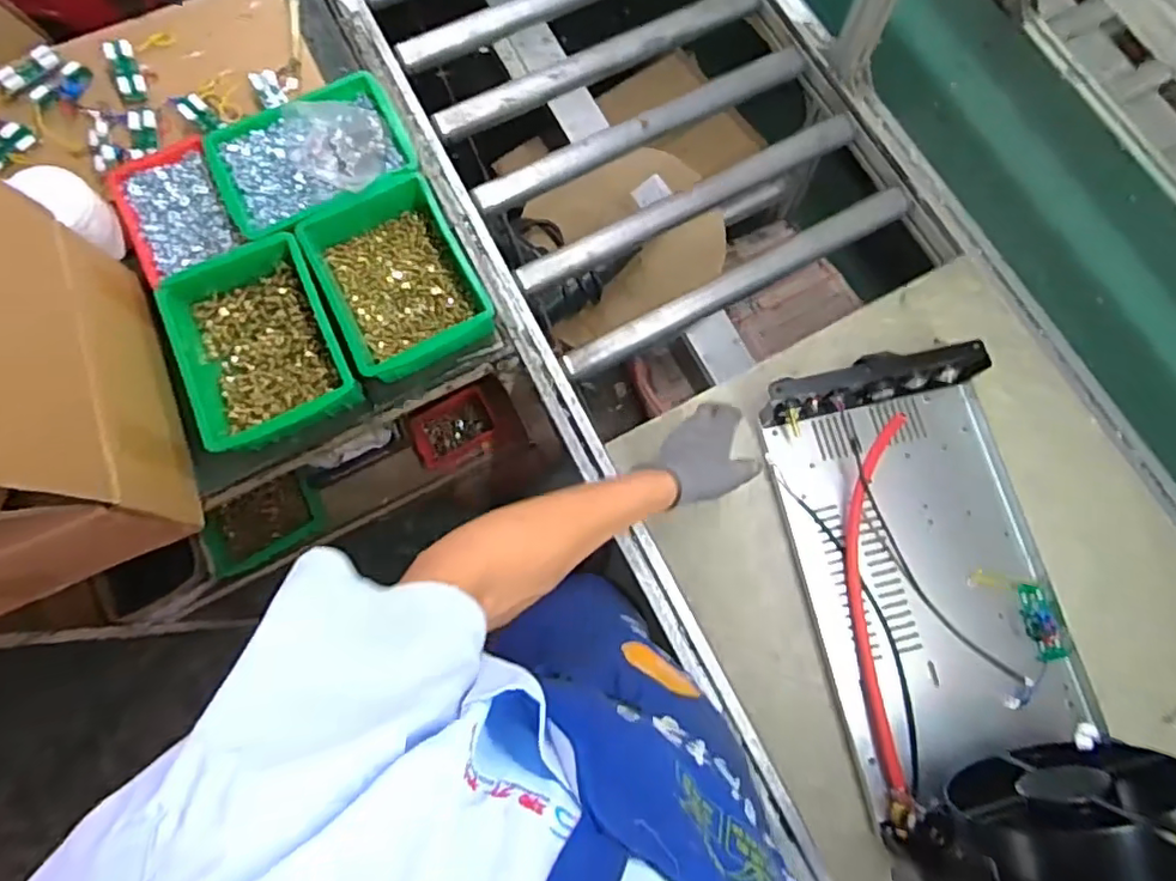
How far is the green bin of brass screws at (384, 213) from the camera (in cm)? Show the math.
Opposite edges: (362, 199), (436, 366)
Actual size ≈ 24.3 cm
Size in pixels = √((436 − 362)² + (366 − 199)²) = 183 px
Focal length ≈ 660 px
Distance from the camera = focal length × actual size ÷ size in pixels = 660 × 24.3 ÷ 183 = 87.6 cm
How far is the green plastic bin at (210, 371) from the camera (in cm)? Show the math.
Opposite edges: (214, 258), (290, 434)
Actual size ≈ 24.7 cm
Size in pixels = √((290 − 214)² + (434 − 258)²) = 192 px
Distance from the camera = focal length × actual size ÷ size in pixels = 660 × 24.7 ÷ 192 = 84.9 cm
